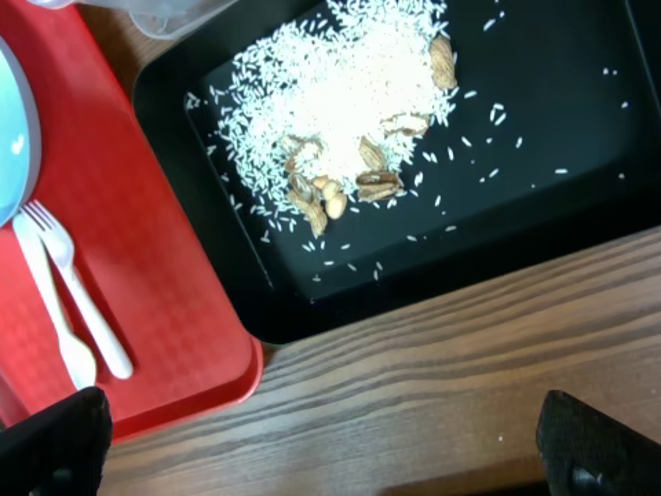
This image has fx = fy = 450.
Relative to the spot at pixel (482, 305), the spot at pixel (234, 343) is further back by 2.1 in.
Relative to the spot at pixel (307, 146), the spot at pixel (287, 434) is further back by 3.3 in.
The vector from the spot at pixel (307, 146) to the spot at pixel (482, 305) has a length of 5.8 in.
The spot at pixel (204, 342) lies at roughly 13.6 in from the camera.
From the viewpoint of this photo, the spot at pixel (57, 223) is 13.6 in away.
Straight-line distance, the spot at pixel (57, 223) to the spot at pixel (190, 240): 4.6 in.
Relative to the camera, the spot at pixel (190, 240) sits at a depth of 12.7 in.
